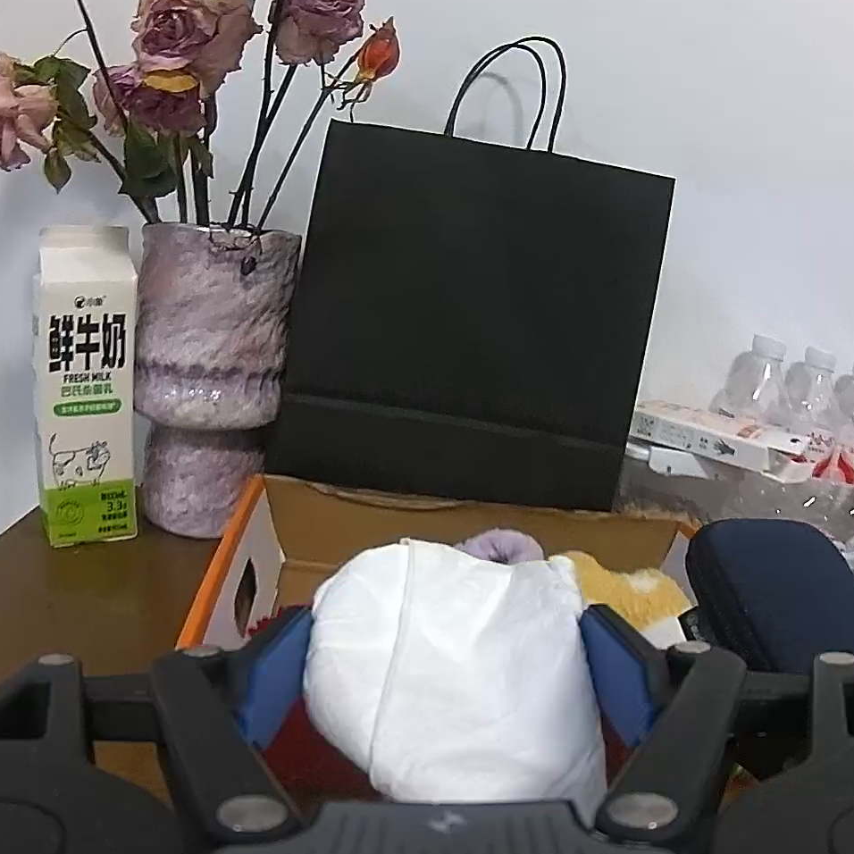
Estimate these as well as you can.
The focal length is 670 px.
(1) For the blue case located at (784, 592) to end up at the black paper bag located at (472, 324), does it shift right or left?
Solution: left
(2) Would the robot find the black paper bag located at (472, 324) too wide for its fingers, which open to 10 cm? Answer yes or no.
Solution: yes
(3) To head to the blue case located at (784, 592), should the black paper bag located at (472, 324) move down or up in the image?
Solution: down
